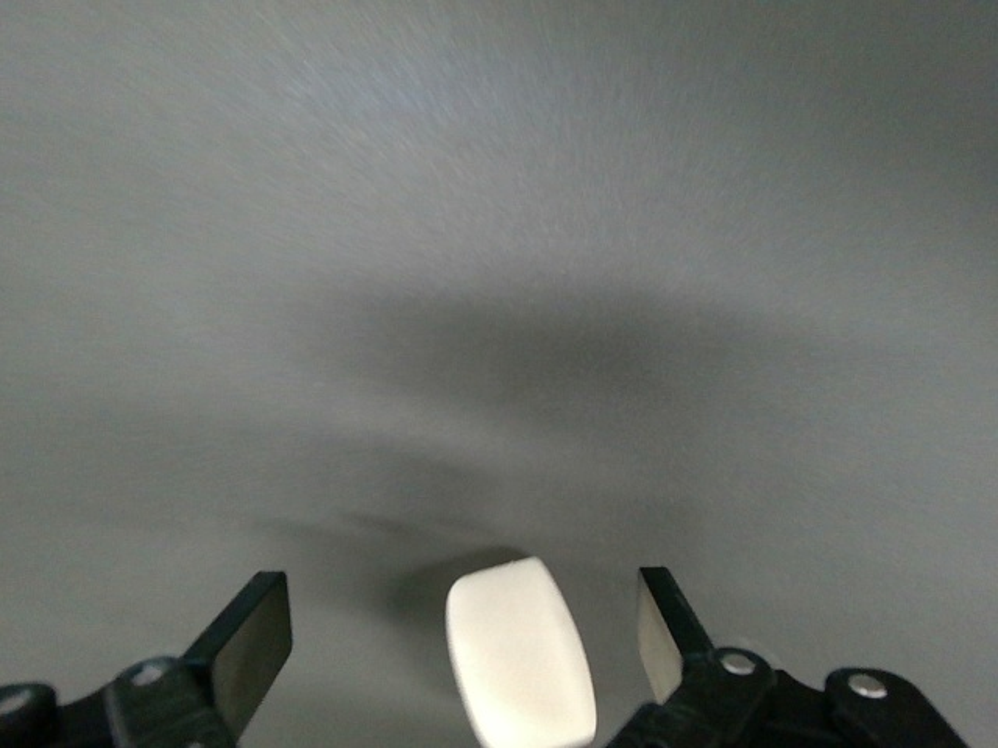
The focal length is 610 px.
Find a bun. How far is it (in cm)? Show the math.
Position in the image: (518, 652)
Endpoints: (455, 680), (583, 643)
Apparent span = sqrt((583 - 455)^2 + (680 - 643)^2) = 133 px
True span: about 4.2 cm
Depth = focal length * true span / apparent span = 610 * 4.2 / 133 = 19.3 cm
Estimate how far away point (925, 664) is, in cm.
22.1
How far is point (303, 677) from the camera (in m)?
0.213
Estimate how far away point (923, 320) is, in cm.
18.6
